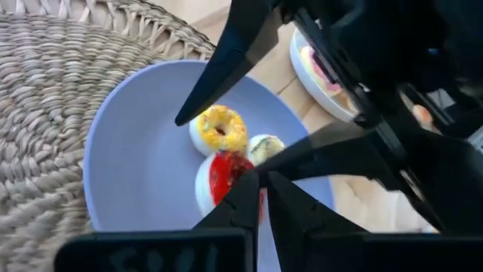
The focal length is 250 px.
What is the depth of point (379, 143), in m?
0.104
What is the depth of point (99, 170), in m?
0.133
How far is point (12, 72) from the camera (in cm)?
15.6
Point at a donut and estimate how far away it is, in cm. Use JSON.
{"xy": [219, 133], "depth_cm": 20.3}
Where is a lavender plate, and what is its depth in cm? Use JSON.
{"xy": [143, 159], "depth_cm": 16.8}
